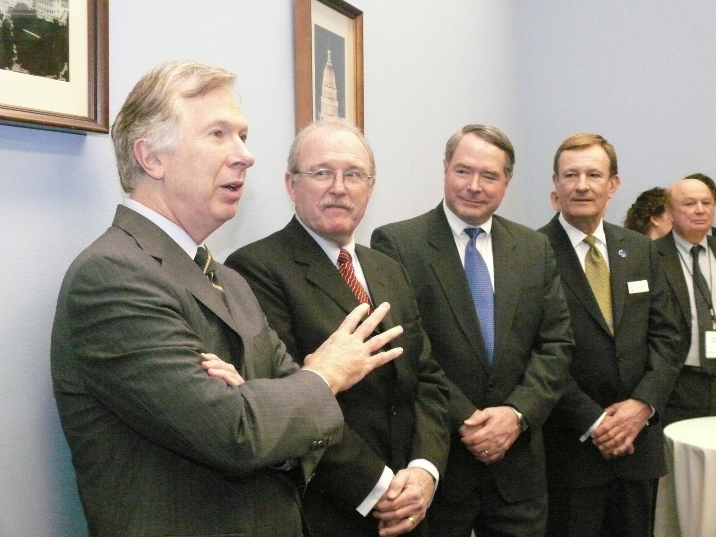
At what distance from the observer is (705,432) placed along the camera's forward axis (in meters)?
2.80

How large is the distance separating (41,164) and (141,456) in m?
0.66

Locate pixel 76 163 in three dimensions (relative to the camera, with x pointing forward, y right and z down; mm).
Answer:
(1551, -630, -236)

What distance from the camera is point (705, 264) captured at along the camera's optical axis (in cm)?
359

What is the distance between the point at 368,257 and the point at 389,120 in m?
1.08

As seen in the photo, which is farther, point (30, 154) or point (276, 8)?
point (276, 8)

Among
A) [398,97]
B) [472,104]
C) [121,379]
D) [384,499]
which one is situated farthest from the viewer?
[472,104]

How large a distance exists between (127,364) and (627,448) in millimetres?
2160

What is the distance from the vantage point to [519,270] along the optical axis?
244cm

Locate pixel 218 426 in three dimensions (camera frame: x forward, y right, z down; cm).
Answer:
(118, -24, 27)

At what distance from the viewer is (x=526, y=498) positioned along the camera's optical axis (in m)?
2.30

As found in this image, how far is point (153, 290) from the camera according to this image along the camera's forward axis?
48.3 inches

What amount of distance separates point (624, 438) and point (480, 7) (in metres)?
2.57

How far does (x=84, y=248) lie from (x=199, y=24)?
78 cm

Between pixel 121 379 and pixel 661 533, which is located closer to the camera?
pixel 121 379

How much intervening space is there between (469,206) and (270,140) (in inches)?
29.0

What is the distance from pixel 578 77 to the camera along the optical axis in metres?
4.69

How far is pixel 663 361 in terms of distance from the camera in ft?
9.19

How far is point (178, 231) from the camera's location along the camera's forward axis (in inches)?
56.2

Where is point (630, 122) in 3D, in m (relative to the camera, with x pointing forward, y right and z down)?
(4.55, 1.79, -0.96)

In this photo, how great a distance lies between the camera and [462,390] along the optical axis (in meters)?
2.31

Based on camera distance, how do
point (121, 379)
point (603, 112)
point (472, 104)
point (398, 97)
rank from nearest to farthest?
1. point (121, 379)
2. point (398, 97)
3. point (472, 104)
4. point (603, 112)
